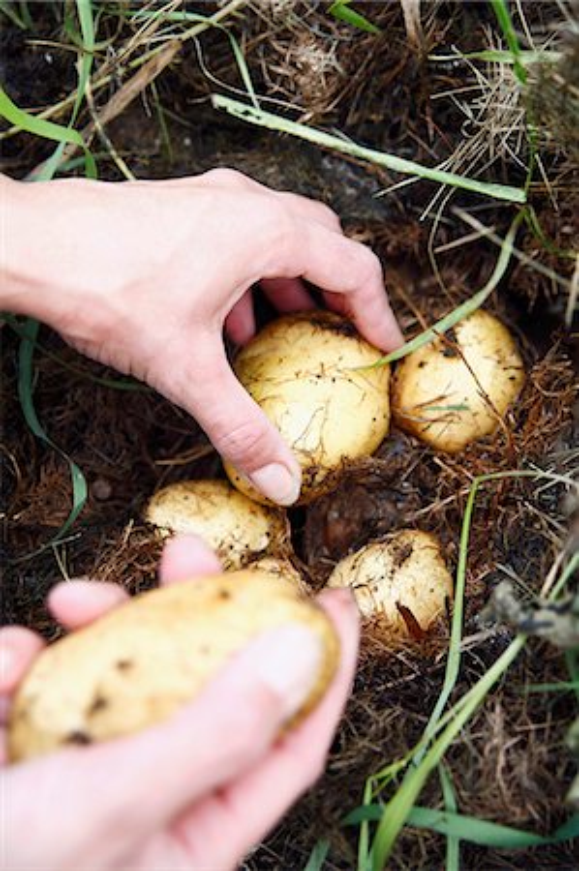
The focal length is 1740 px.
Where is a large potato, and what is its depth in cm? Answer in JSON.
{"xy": [155, 660], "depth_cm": 51.3}
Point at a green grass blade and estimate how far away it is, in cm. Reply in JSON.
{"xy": [363, 150], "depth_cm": 70.6}
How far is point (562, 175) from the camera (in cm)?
71.3
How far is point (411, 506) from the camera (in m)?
0.738
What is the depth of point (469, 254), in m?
0.782
